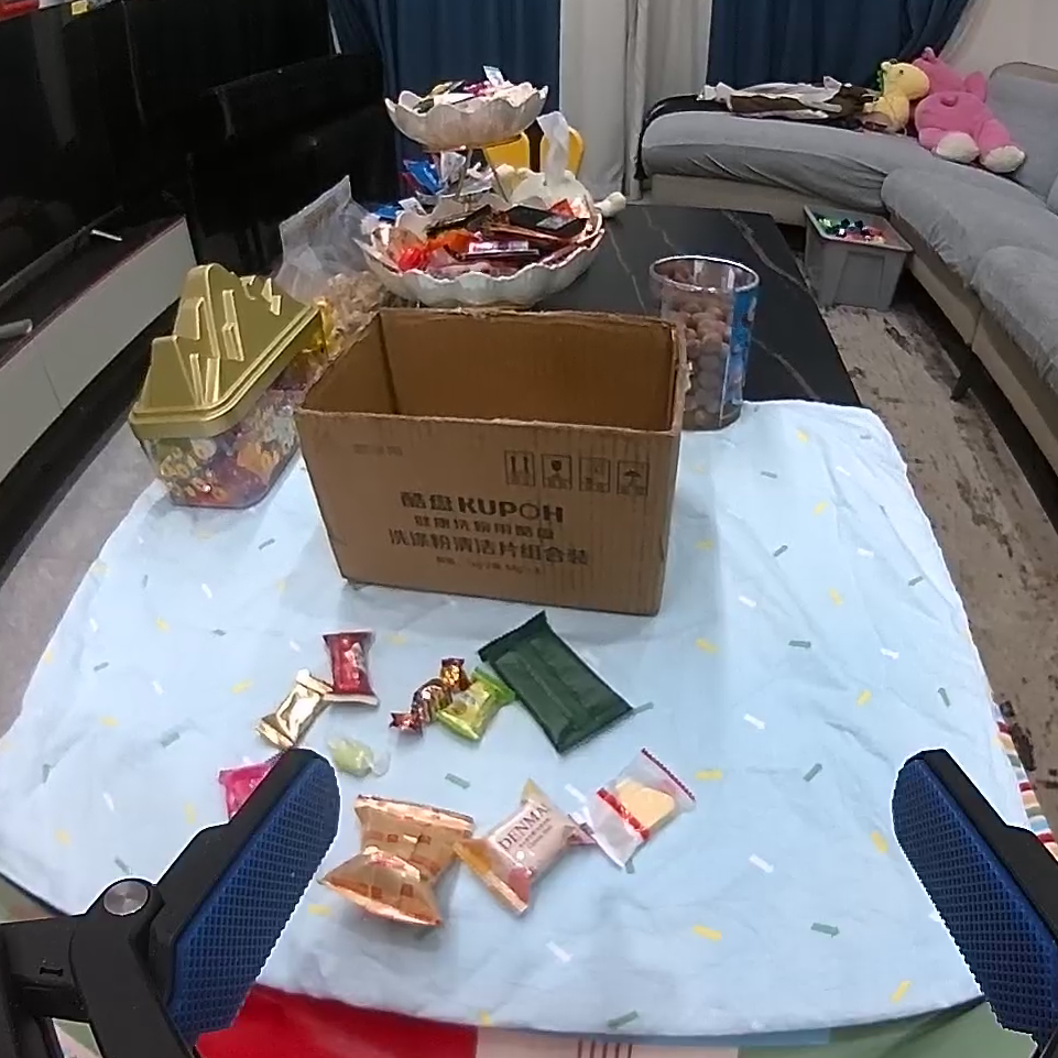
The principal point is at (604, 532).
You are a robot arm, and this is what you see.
Estimate where the orange biscuit packet is relative to the camera in 3D, returning x, y, z in centimeters with axes x right, y down, z forward.

(-10.6, 15.0, 29.9)

Measured from the camera, what are the coordinates of the dark green flat pack along x right, y down, z forward? Please use centimeters.

(-3.5, 7.9, 40.9)

